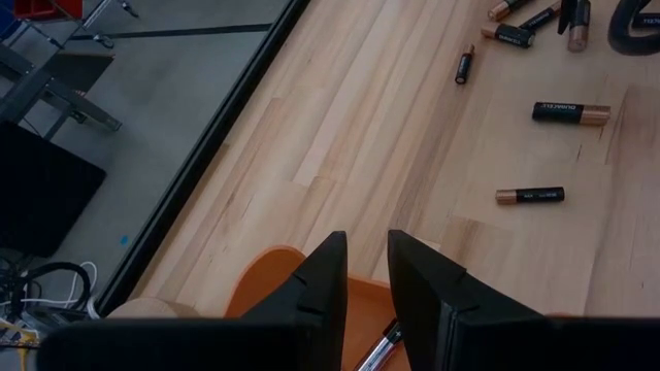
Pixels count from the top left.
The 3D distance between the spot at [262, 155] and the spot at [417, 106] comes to 7.0 in.
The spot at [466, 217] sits 10.1 in from the camera.
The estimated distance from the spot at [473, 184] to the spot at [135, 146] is 92.7 in.
